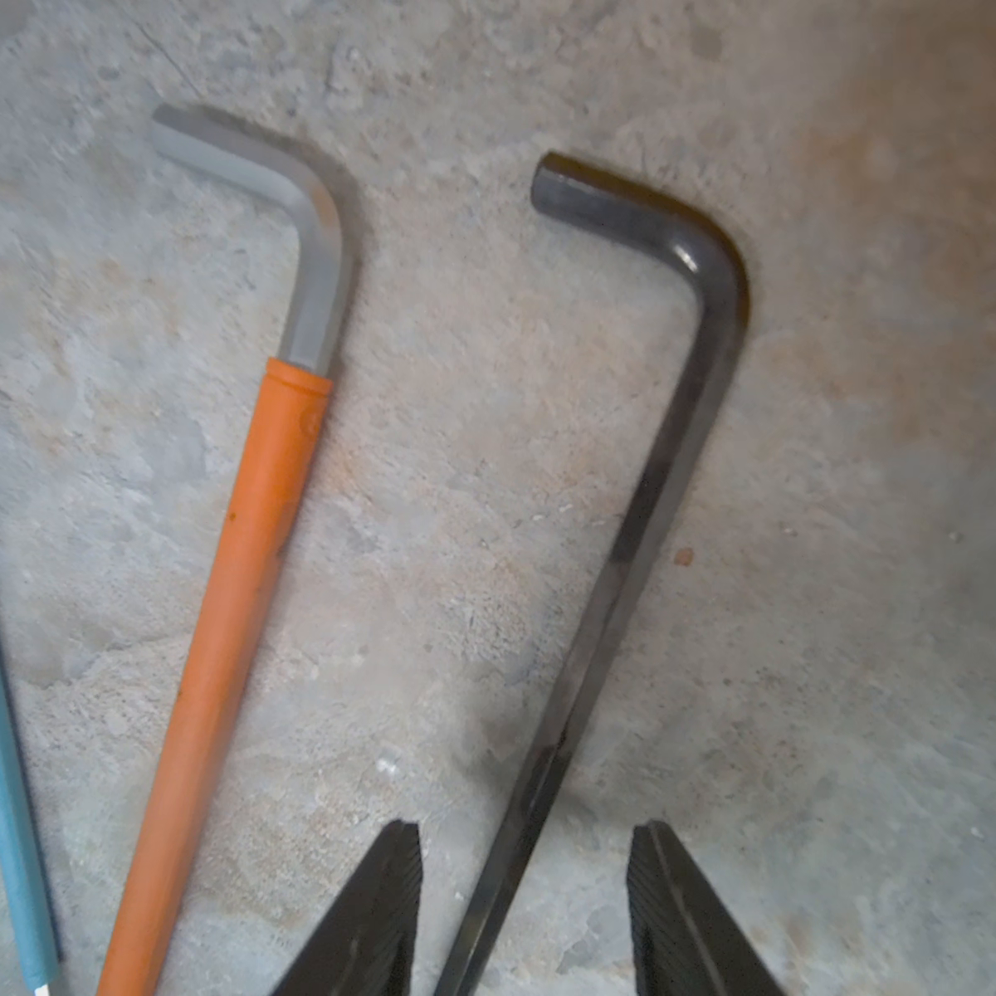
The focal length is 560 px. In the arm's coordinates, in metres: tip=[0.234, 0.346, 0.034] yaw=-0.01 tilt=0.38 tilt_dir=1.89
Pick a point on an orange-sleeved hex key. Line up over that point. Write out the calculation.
Orange-sleeved hex key: at (202, 143)
Spot straight below the gripper: (543, 776)
Gap right in the picture: about -0.064 m
Gap up in the picture: about 0.114 m
Picture right, in the arm's axes = (cos(yaw), sin(yaw)) = (cos(-0.01), sin(-0.01)) = (1.000, -0.010)
Picture up, in the arm's axes = (-sin(yaw), cos(yaw)) = (0.010, 1.000)
Move = gap right * picture right + gap up * picture up = -0.064 * (1.000, -0.010) + 0.114 * (0.010, 1.000) = (-0.063, 0.115) m
Target = tip + move = (0.234, 0.346) + (-0.063, 0.115) = (0.171, 0.461) m
Distance to move = sqrt((-0.063)^2 + 0.115^2) = 0.131 m
Already lined up (within 0.02 m)? 0.131 >= 0.02, so no
